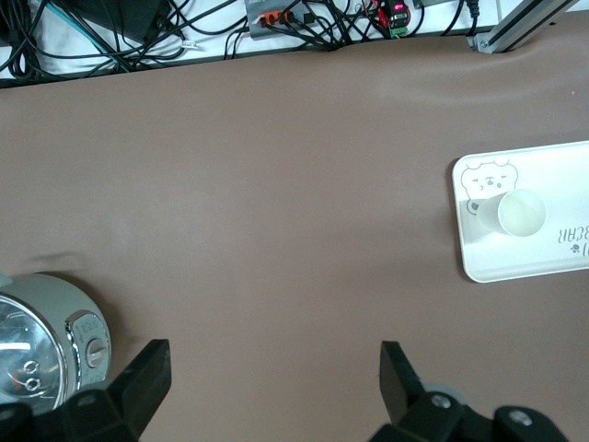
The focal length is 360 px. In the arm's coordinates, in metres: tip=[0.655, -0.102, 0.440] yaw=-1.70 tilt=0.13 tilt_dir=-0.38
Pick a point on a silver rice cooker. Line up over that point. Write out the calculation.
Silver rice cooker: at (53, 331)
Spot straight below the gripper: (283, 272)
Error right in the image ≈ -0.305 m
Error up in the image ≈ -0.061 m
Image right, in the arm's axes = (cos(yaw), sin(yaw)) = (cos(-1.70), sin(-1.70)) = (-0.129, -0.992)
Image up, in the arm's axes = (-sin(yaw), cos(yaw)) = (0.992, -0.129)
Move = error right · image right + error up · image up = -0.305 · (-0.129, -0.992) + (-0.061) · (0.992, -0.129) = (-0.021, 0.310) m
Target = tip + move = (0.655, -0.102) + (-0.021, 0.310) = (0.634, 0.208) m
Distance to move = √((-0.021)² + 0.310²) = 0.311 m
Lined up to begin with (within 0.02 m)? 0.311 ≥ 0.02, so no
